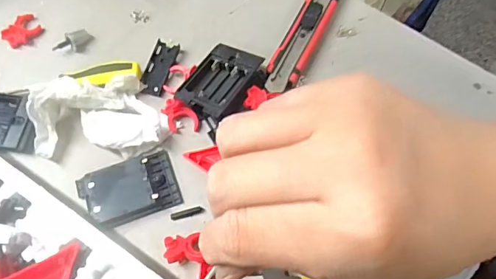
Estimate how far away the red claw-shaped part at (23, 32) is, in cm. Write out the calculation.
Opposite edges: (2, 39), (34, 15)
True size ≈ 4.3 cm
Apparent size = √((34 − 2)² + (39 − 15)²) = 40 px
Focal length ≈ 420 px
Distance = focal length × true size ÷ apparent size = 420 × 4.3 ÷ 40 = 45.1 cm
